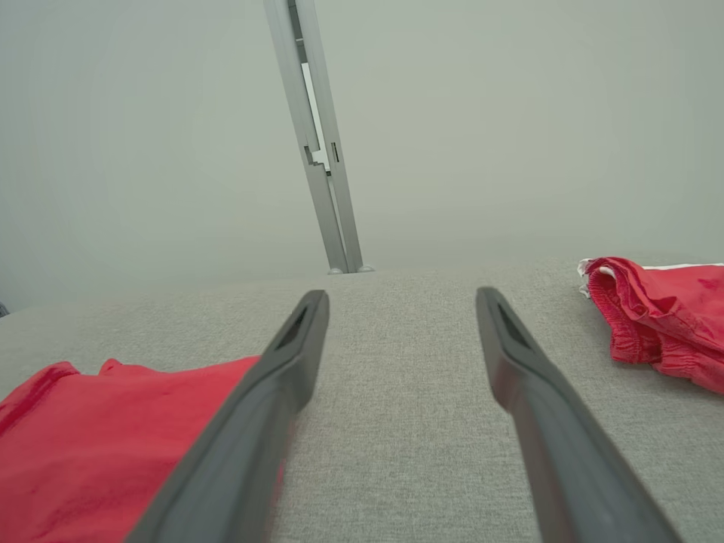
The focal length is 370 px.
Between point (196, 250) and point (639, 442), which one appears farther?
point (196, 250)

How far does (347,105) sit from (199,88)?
28.4cm

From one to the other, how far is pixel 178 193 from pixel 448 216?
1.893 feet

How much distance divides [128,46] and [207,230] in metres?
0.371

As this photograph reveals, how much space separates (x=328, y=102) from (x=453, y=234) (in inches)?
13.73

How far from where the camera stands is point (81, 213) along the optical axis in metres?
0.891

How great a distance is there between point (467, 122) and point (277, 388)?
0.677 metres

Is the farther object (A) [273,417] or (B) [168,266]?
(B) [168,266]

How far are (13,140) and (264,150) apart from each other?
1.905ft

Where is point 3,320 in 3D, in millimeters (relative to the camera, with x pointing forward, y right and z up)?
(582, -544, -75)

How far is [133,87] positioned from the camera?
735 millimetres

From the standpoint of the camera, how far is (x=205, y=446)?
0.065m

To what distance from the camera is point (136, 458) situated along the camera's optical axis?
0.698 ft

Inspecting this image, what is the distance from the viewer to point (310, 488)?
0.232 m

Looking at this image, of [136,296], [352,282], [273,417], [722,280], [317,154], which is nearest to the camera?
[273,417]

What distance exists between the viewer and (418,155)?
0.695 m

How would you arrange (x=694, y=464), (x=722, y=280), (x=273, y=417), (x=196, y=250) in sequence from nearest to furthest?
(x=273, y=417), (x=694, y=464), (x=722, y=280), (x=196, y=250)

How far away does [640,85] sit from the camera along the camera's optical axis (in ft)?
1.893

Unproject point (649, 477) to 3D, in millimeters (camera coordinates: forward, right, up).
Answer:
(196, 163, -117)

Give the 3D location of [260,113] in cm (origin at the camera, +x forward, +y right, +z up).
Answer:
(71.4, -19.0, 29.9)

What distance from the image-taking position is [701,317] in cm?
23.4

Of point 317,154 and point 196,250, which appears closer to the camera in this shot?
point 317,154

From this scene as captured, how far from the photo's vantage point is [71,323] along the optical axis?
1.674 ft
